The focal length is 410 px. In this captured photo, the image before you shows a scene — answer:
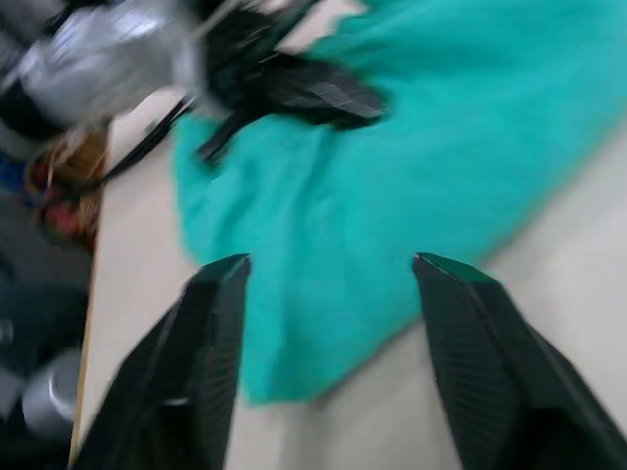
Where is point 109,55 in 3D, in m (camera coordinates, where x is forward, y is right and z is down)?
(0.237, -0.120, -0.105)

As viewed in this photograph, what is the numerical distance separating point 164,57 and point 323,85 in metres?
0.096

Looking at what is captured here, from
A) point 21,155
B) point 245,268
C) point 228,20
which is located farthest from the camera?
point 21,155

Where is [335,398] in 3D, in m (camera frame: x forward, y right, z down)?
(0.137, 0.007, 0.054)

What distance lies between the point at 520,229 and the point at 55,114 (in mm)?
290

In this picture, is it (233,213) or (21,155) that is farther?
(21,155)

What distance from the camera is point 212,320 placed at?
69mm

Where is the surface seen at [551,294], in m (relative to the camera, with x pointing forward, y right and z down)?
(0.122, 0.071, 0.018)

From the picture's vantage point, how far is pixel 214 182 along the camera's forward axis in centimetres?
21.3

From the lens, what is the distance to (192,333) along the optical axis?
0.218 ft

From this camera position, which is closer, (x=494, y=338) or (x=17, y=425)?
(x=494, y=338)

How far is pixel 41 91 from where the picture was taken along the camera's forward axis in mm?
261

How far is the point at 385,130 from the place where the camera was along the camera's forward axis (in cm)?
17.2

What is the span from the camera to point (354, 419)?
0.130 m

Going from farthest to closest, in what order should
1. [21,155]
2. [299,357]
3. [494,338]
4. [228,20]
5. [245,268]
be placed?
1. [21,155]
2. [228,20]
3. [299,357]
4. [245,268]
5. [494,338]

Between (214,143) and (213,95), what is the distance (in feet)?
0.085

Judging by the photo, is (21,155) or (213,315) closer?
(213,315)

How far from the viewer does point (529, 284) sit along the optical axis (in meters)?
0.126

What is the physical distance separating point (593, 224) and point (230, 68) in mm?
176

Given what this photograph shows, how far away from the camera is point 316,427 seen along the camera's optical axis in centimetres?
13.7

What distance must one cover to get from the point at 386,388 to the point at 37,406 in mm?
322

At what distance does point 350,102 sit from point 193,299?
139 mm

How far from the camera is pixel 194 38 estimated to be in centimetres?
20.8
